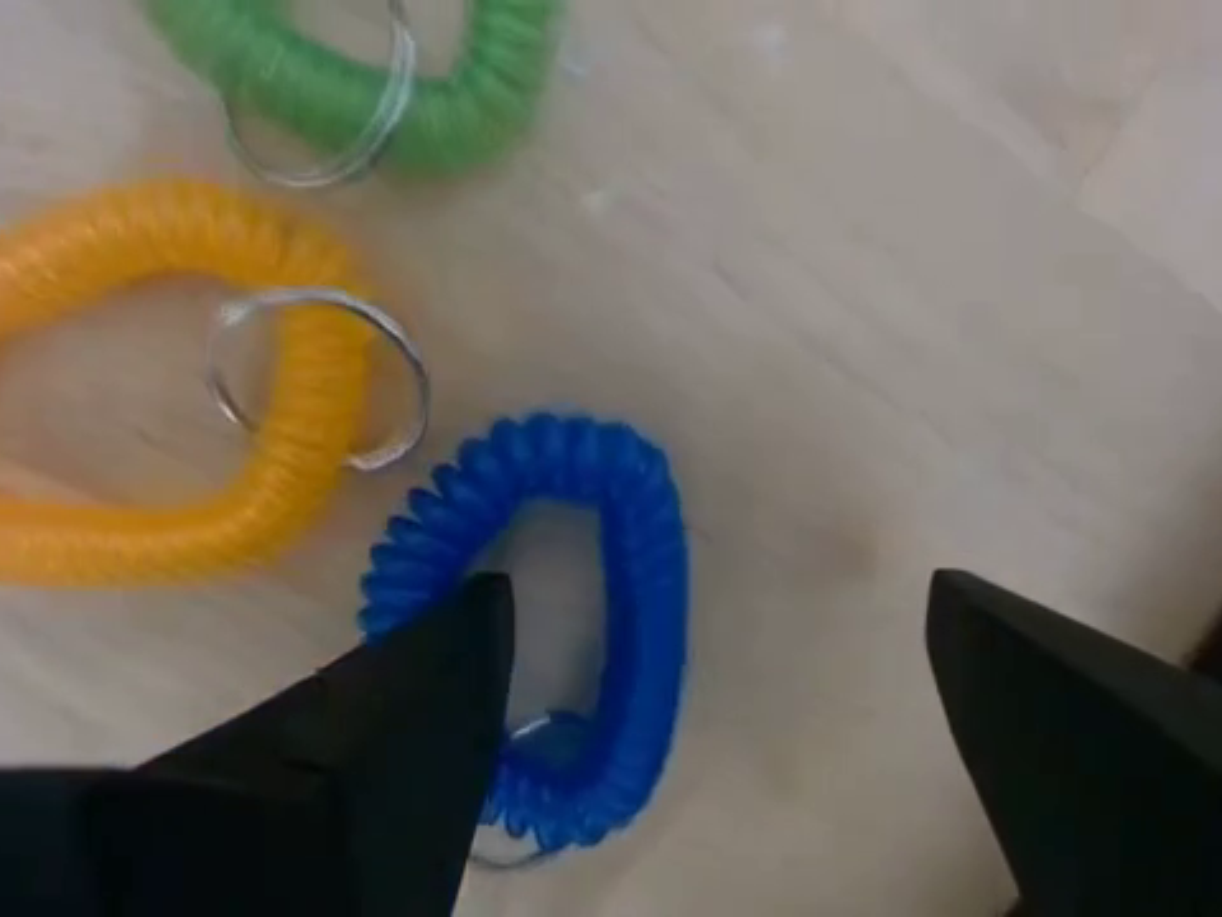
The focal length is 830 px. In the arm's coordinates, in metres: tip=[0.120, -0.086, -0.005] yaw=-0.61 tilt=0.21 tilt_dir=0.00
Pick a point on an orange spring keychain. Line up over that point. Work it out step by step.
Orange spring keychain: pixel (164, 227)
Spot straight below the gripper: (710, 596)
Gap right in the image ~ -0.063 m
Gap up in the image ~ 0.048 m
Image right, in the arm's axes = (cos(yaw), sin(yaw)) = (cos(-0.61), sin(-0.61)) = (0.820, -0.573)
Image up, in the arm's axes = (-sin(yaw), cos(yaw)) = (0.573, 0.820)
Move = gap right * image right + gap up * image up = -0.063 * (0.820, -0.573) + 0.048 * (0.573, 0.820) = (-0.024, 0.075) m
Target = tip + move = (0.120, -0.086) + (-0.024, 0.075) = (0.096, -0.011) m
Distance to move = sqrt((-0.024)**2 + 0.075**2) = 0.079 m
Lined up already (within 0.02 m)? 0.079 >= 0.02, so no
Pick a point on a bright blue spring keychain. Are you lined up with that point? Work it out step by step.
Bright blue spring keychain: pixel (571, 459)
Spot straight below the gripper: (710, 596)
Gap right in the image ~ -0.019 m
Gap up in the image ~ 0.021 m
Image right, in the arm's axes = (cos(yaw), sin(yaw)) = (cos(-0.61), sin(-0.61)) = (0.820, -0.573)
Image up, in the arm's axes = (-sin(yaw), cos(yaw)) = (0.573, 0.820)
Move = gap right * image right + gap up * image up = -0.019 * (0.820, -0.573) + 0.021 * (0.573, 0.820) = (-0.004, 0.028) m
Target = tip + move = (0.120, -0.086) + (-0.004, 0.028) = (0.116, -0.058) m
Distance to move = sqrt((-0.004)**2 + 0.028**2) = 0.028 m
Lined up (within 0.02 m)? 0.028 >= 0.02, so no
